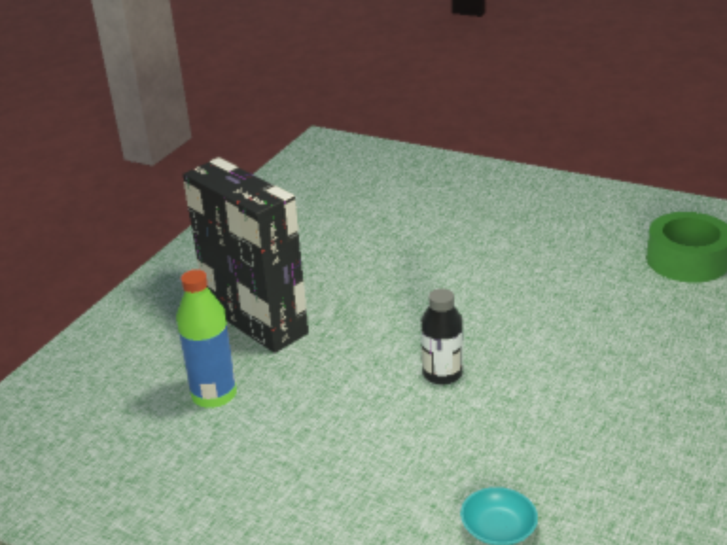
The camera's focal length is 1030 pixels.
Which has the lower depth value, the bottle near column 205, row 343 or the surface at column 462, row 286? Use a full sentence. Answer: Comparing how far the bottle near column 205, row 343 and the surface at column 462, row 286 are from the camera, the nearer is the bottle near column 205, row 343.
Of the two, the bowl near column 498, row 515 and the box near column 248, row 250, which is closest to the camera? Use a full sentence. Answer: For the bowl near column 498, row 515 versus the box near column 248, row 250, closer to the camera is the bowl.
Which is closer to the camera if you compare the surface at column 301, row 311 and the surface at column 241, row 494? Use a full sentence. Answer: Looking at the surface at column 301, row 311 and the surface at column 241, row 494, the camera sits closer to the surface at column 241, row 494.
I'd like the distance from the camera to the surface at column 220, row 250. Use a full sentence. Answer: The surface at column 220, row 250 sits 1.36 metres from the camera.
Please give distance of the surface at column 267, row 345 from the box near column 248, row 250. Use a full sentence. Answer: The real-world distance between the surface at column 267, row 345 and the box near column 248, row 250 is approximately 0.15 metres.
